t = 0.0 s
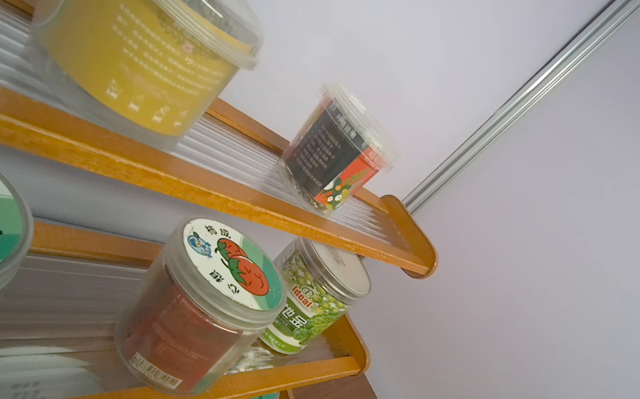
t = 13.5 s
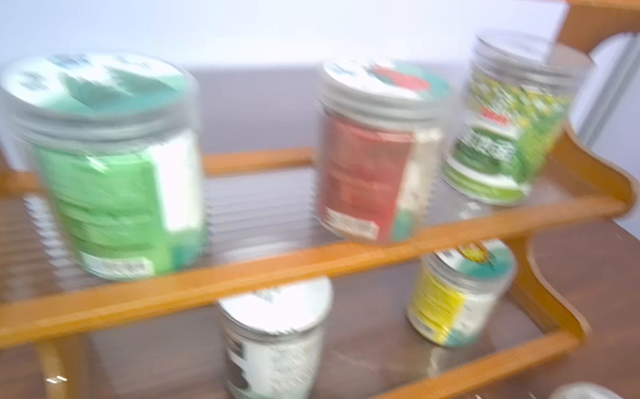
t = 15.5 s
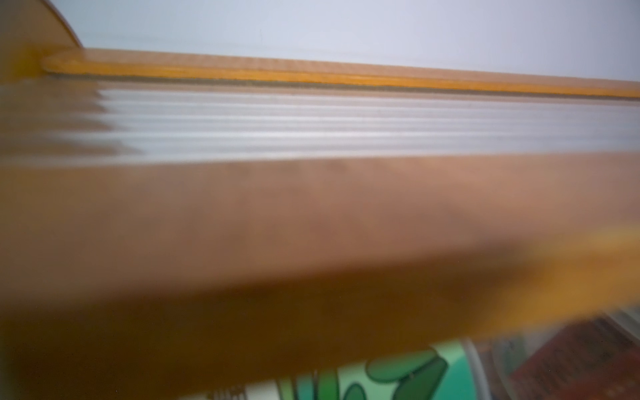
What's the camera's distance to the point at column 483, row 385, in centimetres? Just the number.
11.6

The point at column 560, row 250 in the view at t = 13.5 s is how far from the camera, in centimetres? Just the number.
53.2

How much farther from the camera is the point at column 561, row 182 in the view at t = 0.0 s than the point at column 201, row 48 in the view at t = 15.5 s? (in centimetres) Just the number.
44.9

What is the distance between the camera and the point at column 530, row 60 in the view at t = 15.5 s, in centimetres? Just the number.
28.3

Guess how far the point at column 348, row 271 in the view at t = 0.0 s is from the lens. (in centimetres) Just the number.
34.8

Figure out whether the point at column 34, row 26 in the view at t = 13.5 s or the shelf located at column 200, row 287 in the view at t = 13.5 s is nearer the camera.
shelf located at column 200, row 287 in the view at t = 13.5 s

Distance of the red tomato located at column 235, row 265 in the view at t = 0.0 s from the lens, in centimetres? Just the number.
24.4

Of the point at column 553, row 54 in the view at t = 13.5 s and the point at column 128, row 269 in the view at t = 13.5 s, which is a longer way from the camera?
point at column 553, row 54 in the view at t = 13.5 s

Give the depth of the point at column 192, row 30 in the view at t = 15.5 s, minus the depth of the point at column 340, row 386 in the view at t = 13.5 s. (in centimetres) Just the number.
-10.5

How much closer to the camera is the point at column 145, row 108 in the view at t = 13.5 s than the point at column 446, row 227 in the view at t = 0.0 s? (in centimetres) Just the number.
60.4

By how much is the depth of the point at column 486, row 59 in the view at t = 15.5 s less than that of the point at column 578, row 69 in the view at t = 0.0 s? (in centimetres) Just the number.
43.4

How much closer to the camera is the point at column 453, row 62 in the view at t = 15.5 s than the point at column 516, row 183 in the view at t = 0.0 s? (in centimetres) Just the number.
44.9

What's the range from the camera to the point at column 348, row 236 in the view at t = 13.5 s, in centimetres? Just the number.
24.7

